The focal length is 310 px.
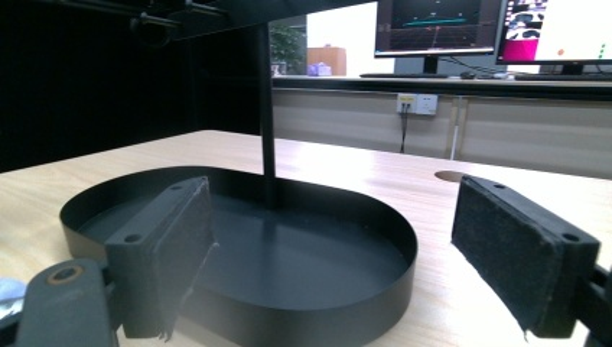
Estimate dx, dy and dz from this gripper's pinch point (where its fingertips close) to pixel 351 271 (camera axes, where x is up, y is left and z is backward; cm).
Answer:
(-6.1, -2.3, -10.3)

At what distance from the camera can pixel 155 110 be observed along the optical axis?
3.405 ft

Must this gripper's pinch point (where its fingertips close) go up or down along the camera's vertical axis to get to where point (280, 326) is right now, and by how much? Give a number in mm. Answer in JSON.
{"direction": "down", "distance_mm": 66}

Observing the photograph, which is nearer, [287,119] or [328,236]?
[328,236]

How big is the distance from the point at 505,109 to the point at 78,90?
1423 millimetres

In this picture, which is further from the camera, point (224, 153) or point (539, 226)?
point (224, 153)

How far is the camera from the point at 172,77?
1091mm

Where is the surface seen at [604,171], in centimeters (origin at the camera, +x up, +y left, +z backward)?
(0.6, -104.2, -108.8)

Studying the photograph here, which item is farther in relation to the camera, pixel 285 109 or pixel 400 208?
pixel 285 109

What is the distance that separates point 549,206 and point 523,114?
1049 mm

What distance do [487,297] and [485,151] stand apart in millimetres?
1264

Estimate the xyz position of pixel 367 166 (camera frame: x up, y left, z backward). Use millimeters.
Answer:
(9, -91, -460)

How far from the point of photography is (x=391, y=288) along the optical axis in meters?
0.158

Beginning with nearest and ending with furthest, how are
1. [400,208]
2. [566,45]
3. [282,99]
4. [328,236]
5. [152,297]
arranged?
[152,297]
[328,236]
[400,208]
[566,45]
[282,99]

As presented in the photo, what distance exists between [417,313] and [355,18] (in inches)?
74.34

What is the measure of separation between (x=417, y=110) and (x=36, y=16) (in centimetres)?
128.9

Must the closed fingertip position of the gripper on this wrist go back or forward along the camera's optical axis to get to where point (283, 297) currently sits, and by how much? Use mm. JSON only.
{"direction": "forward", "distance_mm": 81}

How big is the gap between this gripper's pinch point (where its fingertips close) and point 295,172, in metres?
0.330

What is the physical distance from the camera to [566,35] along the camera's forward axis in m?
1.263

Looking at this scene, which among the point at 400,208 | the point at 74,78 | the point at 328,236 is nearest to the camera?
the point at 328,236

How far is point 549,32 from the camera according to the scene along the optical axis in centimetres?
129.3

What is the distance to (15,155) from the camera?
2.361 ft

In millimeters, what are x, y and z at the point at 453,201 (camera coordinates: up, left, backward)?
(-31, -160, -337)

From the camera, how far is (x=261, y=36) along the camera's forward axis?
0.265 meters

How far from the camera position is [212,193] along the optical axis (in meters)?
0.354

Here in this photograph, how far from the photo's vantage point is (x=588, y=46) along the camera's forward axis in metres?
1.237

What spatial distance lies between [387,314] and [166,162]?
41.8 centimetres
